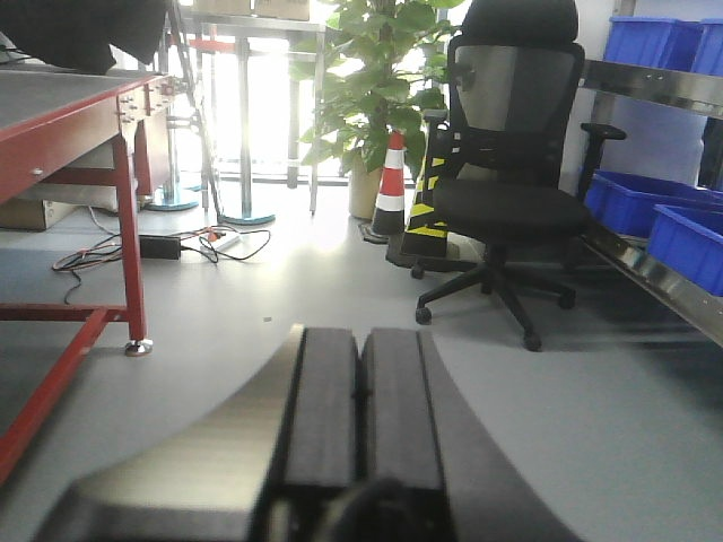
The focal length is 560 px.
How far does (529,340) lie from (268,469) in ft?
6.079

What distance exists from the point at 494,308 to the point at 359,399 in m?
2.047

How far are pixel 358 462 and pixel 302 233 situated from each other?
2594 mm

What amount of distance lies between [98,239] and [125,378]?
3.567 feet

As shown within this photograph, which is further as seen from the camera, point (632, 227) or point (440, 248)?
point (440, 248)

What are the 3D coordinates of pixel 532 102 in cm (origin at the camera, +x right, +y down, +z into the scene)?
(67.6, -51.9, 206.0)

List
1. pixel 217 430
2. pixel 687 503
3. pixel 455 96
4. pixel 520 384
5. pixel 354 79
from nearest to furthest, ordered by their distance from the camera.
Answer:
pixel 217 430 < pixel 687 503 < pixel 520 384 < pixel 455 96 < pixel 354 79

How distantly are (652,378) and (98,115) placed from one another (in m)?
1.688

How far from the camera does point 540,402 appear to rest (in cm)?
156.3

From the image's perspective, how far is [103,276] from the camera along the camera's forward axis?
214.4cm

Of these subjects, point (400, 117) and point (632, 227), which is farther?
point (400, 117)

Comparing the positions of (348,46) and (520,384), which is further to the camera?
(348,46)

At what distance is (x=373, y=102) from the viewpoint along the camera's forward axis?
2.556m

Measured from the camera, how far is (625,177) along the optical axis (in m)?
2.070

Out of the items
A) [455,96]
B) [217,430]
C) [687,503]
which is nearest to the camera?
[217,430]

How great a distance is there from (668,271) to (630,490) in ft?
2.084

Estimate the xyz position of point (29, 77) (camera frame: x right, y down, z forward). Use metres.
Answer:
(-0.850, -0.448, 1.523)

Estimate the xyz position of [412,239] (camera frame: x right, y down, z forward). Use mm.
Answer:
(277, -19, 2365)

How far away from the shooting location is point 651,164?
92.95 inches

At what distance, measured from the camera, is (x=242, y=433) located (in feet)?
0.269

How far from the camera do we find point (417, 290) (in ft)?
7.103

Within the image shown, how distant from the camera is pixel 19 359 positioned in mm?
1615

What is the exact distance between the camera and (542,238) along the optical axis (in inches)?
66.24
